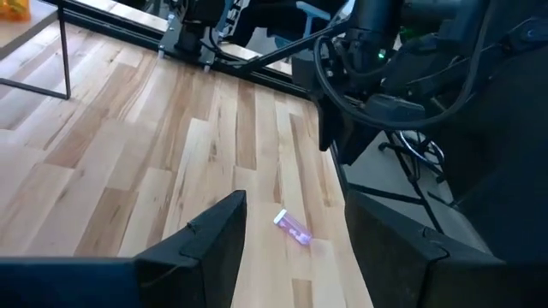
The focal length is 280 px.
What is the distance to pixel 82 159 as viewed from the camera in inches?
15.28

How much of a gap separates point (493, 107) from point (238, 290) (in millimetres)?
2462

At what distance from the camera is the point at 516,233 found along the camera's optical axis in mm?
1861

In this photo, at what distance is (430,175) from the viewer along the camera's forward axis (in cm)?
246.2

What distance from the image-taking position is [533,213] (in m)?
1.776

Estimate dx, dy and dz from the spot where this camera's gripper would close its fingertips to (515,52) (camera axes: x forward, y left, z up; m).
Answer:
(0.130, -0.199, 0.110)

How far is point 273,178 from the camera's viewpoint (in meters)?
0.510

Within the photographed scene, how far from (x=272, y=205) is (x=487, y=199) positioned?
7.455 feet

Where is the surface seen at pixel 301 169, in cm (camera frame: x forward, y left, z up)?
(55.7, -5.2, -2.7)

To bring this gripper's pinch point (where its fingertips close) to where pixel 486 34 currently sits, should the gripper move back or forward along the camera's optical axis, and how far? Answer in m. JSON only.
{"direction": "forward", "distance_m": 0.143}

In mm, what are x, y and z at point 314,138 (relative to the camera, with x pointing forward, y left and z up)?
(653, -91, 43)

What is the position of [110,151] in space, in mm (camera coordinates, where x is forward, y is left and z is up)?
(415, 248, 7)

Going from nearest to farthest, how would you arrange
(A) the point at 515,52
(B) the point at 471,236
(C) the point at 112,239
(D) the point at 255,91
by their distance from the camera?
(A) the point at 515,52 → (C) the point at 112,239 → (D) the point at 255,91 → (B) the point at 471,236

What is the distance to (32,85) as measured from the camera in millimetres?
442

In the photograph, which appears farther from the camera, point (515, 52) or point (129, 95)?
point (129, 95)

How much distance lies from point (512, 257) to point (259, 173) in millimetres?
2240

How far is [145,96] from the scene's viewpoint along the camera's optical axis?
1.733ft

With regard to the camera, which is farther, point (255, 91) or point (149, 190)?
point (255, 91)

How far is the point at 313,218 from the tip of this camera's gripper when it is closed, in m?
0.384

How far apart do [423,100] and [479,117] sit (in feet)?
7.741

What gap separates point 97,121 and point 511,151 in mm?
2448

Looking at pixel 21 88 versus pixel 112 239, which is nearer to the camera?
pixel 112 239

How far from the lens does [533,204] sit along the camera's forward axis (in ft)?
5.837

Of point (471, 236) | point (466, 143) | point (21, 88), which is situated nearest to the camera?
point (21, 88)

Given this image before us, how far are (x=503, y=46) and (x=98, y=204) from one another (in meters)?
0.473

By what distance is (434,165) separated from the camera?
248.7 cm

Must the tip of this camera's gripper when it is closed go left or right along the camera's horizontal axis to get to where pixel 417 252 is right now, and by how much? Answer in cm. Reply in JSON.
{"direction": "right", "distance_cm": 2.2}
